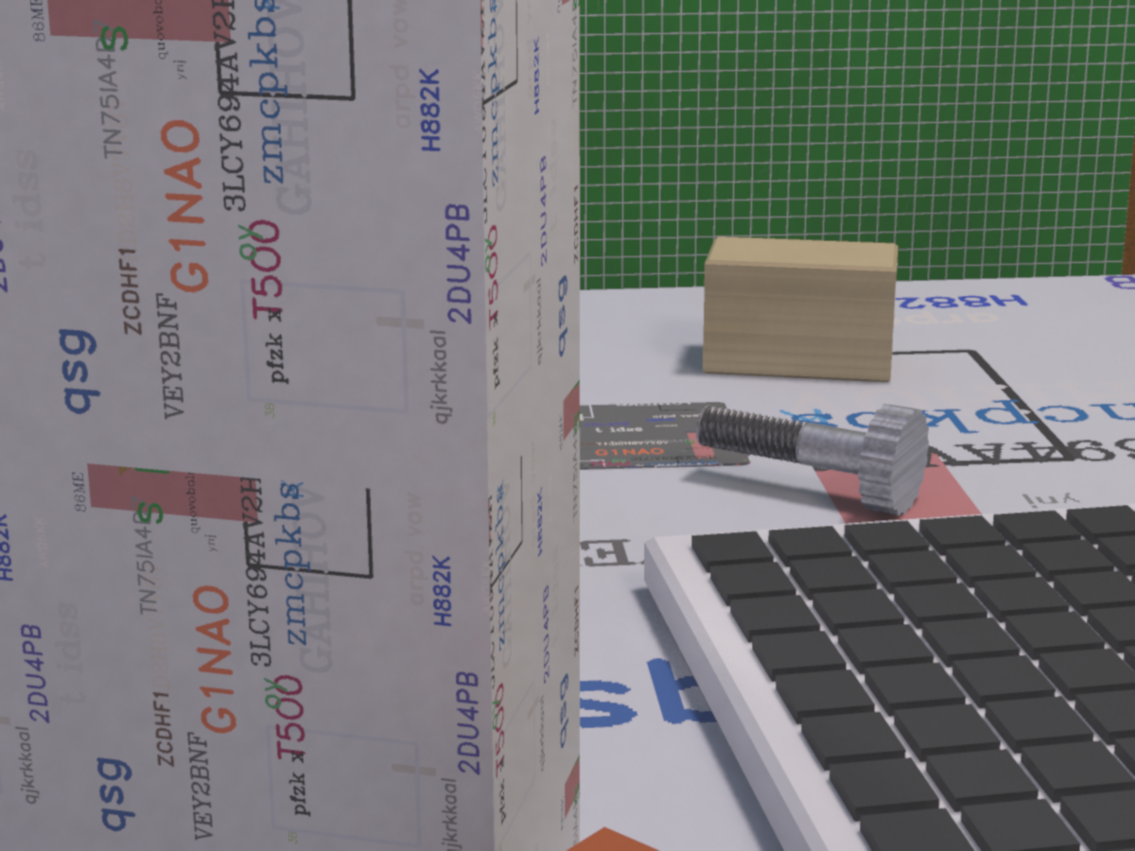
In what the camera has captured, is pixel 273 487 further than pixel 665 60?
No

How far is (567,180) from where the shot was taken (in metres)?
0.333

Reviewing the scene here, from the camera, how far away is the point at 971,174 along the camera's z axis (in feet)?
3.355

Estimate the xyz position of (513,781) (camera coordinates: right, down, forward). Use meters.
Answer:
(-0.009, 0.057, 0.328)

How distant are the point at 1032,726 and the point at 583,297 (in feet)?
1.228

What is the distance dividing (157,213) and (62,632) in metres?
0.072

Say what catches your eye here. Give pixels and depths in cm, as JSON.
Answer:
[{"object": "bolt", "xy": [865, 455], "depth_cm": 53.7}]

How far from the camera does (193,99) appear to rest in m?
0.290

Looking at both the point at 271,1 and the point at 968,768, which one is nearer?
the point at 271,1

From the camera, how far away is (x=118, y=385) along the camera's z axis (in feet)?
1.012

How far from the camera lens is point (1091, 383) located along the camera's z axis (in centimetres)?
65.4

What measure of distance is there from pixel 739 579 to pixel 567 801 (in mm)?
111

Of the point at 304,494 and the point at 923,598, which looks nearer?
the point at 304,494

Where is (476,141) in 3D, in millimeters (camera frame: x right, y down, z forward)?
(-13, -39, 283)

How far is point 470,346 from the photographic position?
0.960 ft

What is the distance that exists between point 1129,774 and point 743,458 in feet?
0.722

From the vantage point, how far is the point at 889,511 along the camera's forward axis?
0.545m

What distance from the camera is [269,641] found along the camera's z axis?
0.317 metres
